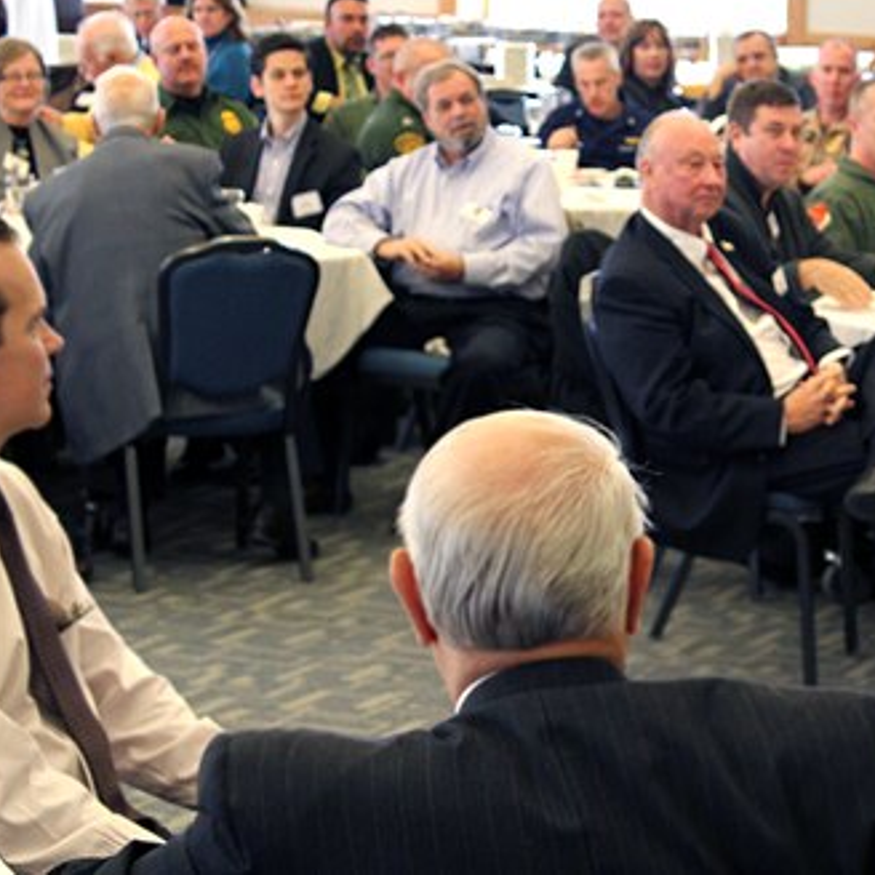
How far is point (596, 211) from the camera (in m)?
8.750
